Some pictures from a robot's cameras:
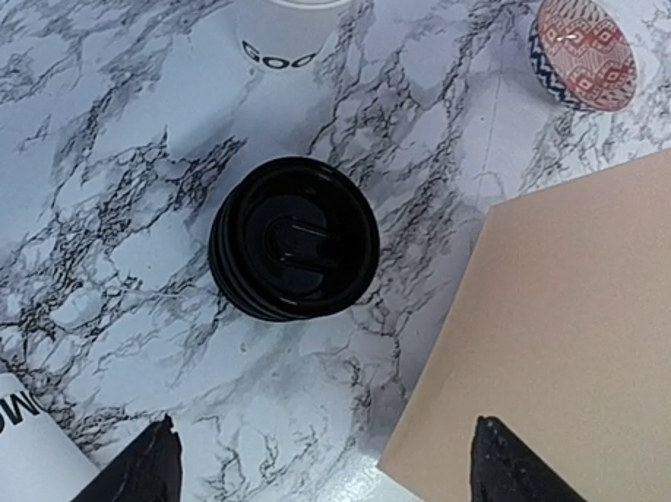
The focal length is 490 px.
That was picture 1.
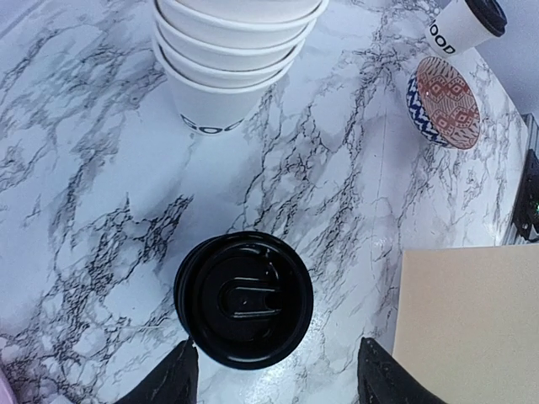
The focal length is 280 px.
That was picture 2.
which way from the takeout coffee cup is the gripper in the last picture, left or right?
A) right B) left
B)
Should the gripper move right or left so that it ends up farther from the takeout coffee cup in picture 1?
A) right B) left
A)
